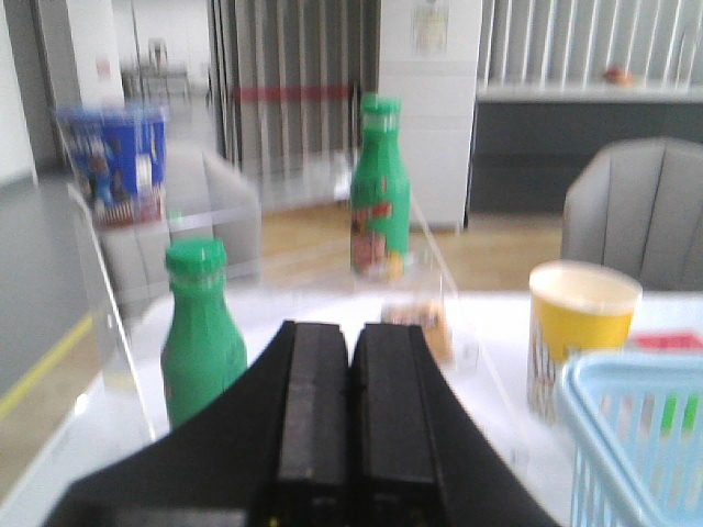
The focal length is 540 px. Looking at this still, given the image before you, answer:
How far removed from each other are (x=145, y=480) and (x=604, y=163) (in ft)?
5.331

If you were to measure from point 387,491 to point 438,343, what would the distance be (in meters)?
0.514

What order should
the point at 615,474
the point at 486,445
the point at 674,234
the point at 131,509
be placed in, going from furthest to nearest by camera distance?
the point at 674,234 → the point at 615,474 → the point at 486,445 → the point at 131,509

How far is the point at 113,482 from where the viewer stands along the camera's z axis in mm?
62

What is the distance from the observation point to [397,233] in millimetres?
555

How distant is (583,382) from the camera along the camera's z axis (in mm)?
472

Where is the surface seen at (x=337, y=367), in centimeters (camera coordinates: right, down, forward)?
(-0.3, 2.3, 9.8)

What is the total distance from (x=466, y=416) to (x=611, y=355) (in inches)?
17.62

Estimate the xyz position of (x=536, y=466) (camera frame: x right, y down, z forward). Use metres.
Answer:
(0.201, 0.247, 0.591)

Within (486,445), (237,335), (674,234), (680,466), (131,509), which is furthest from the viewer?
(674,234)

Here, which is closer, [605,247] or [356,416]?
[356,416]

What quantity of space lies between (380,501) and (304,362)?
33 mm

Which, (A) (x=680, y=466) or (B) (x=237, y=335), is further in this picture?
(A) (x=680, y=466)

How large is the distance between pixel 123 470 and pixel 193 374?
34.9cm

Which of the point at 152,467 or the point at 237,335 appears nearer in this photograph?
the point at 152,467

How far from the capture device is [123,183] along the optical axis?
1.525 ft

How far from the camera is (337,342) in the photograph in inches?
4.22

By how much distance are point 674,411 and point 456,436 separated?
0.504m

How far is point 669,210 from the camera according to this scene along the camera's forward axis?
56.04 inches

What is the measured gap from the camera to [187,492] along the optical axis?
61 mm

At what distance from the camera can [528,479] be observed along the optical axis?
0.575m

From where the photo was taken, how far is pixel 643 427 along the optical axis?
490 millimetres

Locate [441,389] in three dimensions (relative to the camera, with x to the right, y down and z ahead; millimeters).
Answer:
(15, 25, 91)
